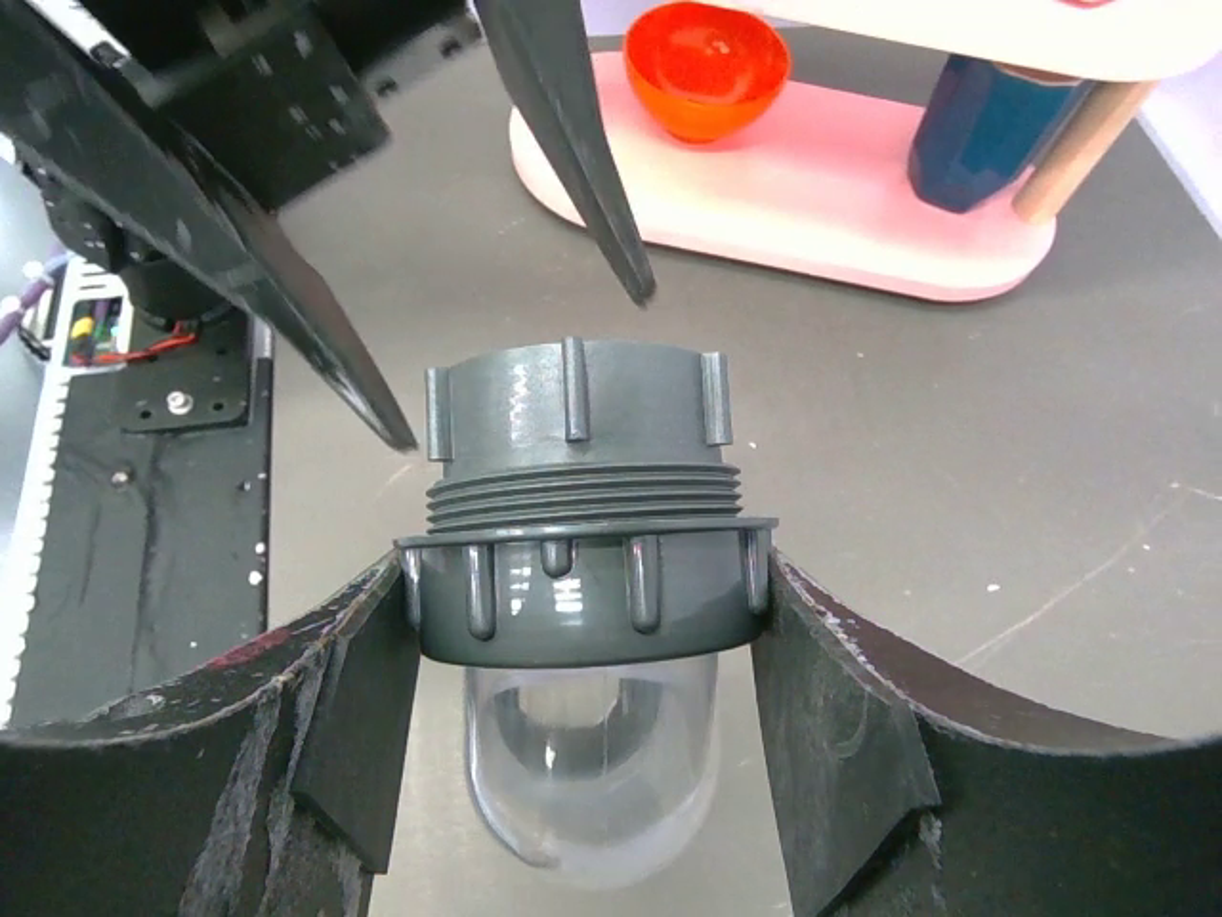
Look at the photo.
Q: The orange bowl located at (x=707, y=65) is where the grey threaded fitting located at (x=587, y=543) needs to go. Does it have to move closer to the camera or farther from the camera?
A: farther
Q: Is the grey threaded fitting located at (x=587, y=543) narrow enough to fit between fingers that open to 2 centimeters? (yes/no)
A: no
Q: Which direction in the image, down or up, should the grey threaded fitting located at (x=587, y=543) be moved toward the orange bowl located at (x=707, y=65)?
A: up
